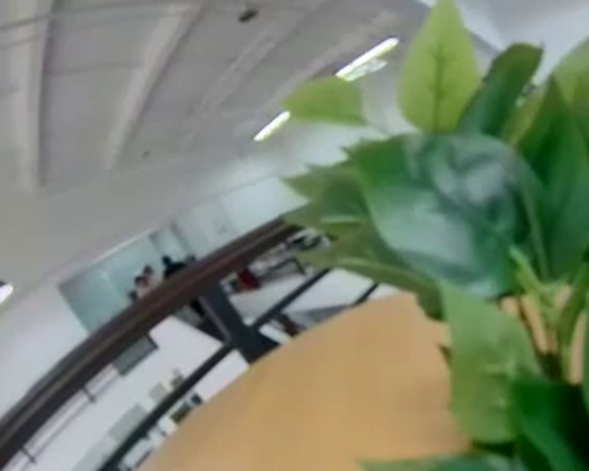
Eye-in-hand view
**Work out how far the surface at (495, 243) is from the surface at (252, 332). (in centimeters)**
Around 84.9 cm

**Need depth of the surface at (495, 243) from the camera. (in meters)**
Around 0.092 m

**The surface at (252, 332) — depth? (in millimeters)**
Around 878 mm

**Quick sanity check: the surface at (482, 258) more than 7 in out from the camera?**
No

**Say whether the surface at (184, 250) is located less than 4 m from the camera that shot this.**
No

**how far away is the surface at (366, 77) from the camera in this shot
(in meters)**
Around 4.610 m

